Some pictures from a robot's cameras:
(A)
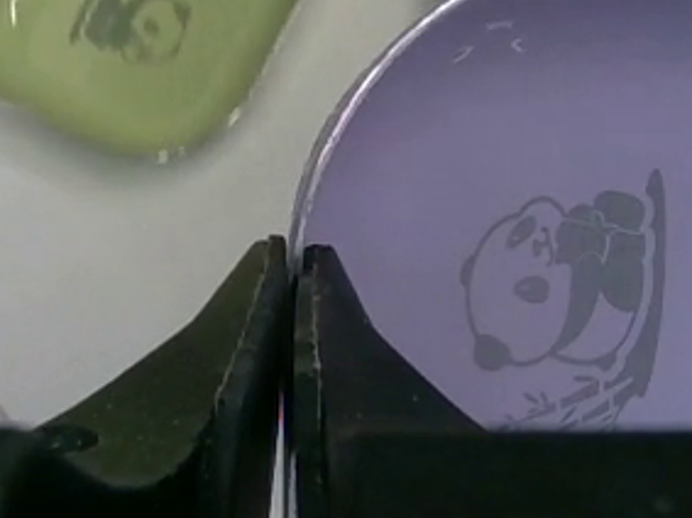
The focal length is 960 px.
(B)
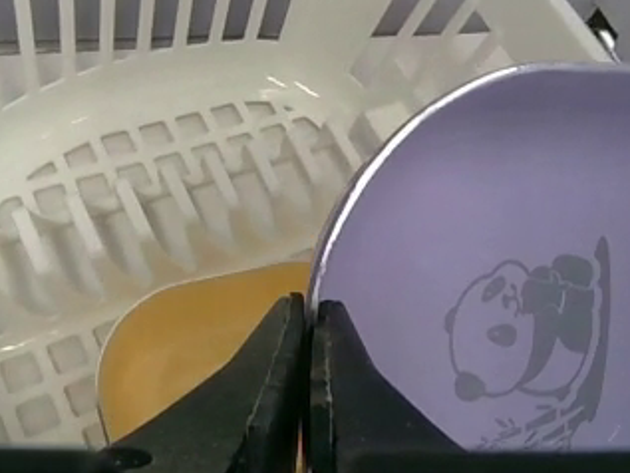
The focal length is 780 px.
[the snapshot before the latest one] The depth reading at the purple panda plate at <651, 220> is 0.179 m.
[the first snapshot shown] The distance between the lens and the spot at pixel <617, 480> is 0.035 m.
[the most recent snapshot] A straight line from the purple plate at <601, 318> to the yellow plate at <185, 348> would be 0.201 m long.
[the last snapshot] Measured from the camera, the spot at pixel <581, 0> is 0.635 m away.
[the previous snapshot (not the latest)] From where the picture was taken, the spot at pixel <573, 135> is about 0.171 m away.
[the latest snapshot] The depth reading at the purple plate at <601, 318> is 0.179 m.
